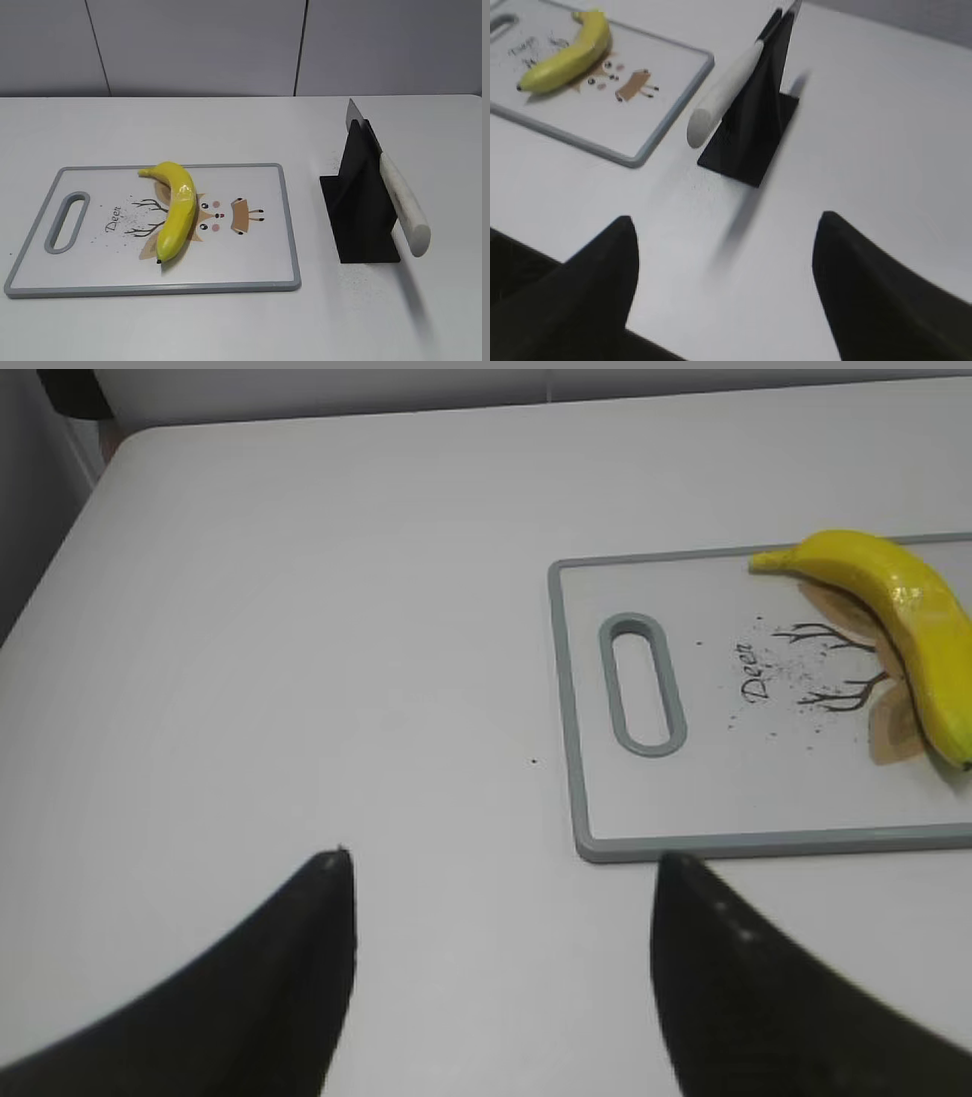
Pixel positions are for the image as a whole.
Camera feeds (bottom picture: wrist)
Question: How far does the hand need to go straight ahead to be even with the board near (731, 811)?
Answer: Looks like 24.1 centimeters.

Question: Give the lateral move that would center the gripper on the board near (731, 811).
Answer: Around 12.0 centimeters right.

